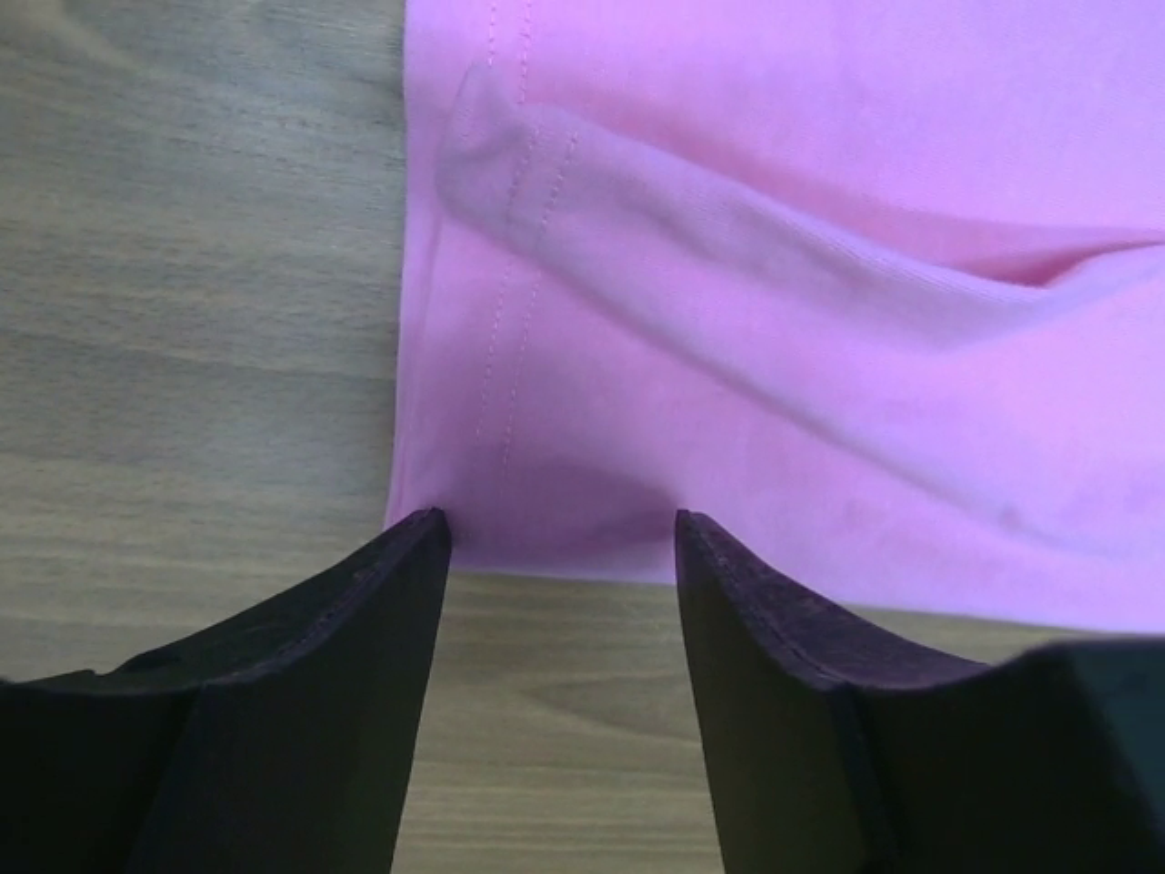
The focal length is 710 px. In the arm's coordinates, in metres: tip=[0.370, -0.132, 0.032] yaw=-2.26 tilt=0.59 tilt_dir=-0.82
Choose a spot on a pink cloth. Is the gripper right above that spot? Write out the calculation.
Pink cloth: pixel (794, 272)
Going straight down, the gripper lands at: (557, 498)
Error right in the image ≈ 0.051 m
Error up in the image ≈ 0.050 m
Image right, in the arm's axes = (cos(yaw), sin(yaw)) = (cos(-2.26), sin(-2.26)) = (-0.636, -0.772)
Image up, in the arm's axes = (-sin(yaw), cos(yaw)) = (0.772, -0.636)
Move = error right × image right + error up × image up = 0.051 × (-0.636, -0.772) + 0.050 × (0.772, -0.636) = (0.006, -0.071) m
Goal = tip + move = (0.370, -0.132) + (0.006, -0.071) = (0.376, -0.203) m
Distance to move = √(0.006² + (-0.071)²) = 0.071 m
Lined up (within 0.02 m)? 0.071 ≥ 0.02, so no
